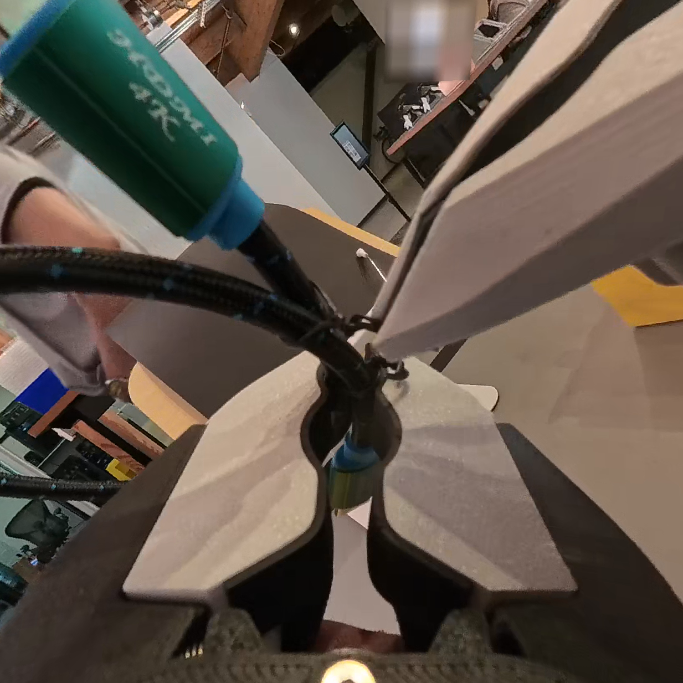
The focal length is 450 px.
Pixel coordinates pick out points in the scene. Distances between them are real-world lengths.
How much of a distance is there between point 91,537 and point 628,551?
83 mm

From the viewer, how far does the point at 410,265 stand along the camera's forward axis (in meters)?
0.08

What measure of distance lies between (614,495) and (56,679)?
37.7 cm

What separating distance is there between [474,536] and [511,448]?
2.4 cm

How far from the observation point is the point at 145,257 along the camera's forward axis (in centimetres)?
6.4

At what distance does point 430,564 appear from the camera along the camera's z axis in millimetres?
63

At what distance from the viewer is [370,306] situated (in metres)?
0.52

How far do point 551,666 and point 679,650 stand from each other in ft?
0.06

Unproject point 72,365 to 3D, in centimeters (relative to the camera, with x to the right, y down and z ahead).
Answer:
(-57.9, 6.1, 98.1)

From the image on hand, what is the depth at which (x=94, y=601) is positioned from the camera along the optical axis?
5.9cm

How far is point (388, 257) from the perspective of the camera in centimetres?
55.3

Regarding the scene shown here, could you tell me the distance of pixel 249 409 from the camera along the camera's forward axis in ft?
0.32

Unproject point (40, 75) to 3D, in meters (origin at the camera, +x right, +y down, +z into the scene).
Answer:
(-0.031, -0.027, 0.050)

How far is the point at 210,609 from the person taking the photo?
0.192 ft

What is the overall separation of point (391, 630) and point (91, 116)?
0.45 metres

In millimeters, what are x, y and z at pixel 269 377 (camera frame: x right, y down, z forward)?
(-17, 10, 108)

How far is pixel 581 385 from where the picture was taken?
1.435ft
